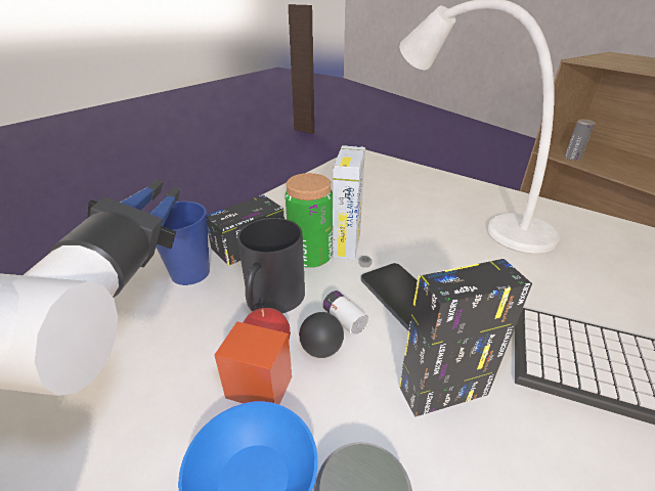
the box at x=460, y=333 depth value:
36 cm.
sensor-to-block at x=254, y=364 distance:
39 cm.
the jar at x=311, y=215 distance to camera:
58 cm.
